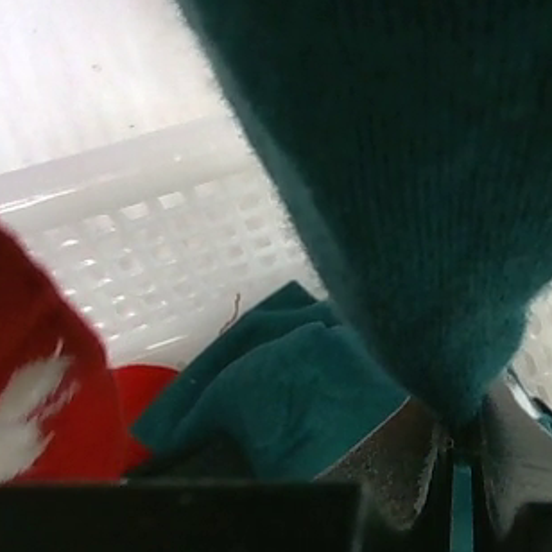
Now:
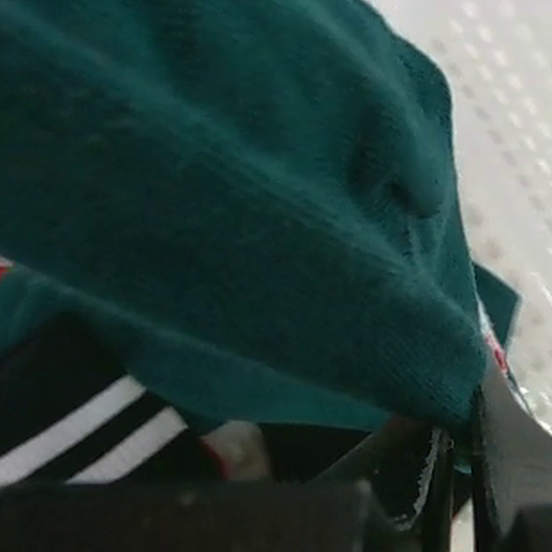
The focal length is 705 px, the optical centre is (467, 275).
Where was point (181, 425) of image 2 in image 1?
hidden
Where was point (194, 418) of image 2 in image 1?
hidden
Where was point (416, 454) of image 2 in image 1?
on the gripper
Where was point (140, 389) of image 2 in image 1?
hidden
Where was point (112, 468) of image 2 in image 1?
out of view
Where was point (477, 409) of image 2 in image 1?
on the gripper
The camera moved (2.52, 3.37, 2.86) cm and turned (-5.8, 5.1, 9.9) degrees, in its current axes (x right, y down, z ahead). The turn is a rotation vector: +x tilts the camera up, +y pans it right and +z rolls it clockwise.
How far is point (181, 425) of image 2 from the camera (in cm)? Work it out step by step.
Match in image 1: hidden, so can't triangulate
Depth by eye ≈ 23.2 cm
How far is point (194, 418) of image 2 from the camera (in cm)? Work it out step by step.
Match in image 1: hidden, so can't triangulate
Depth by eye ≈ 23.3 cm
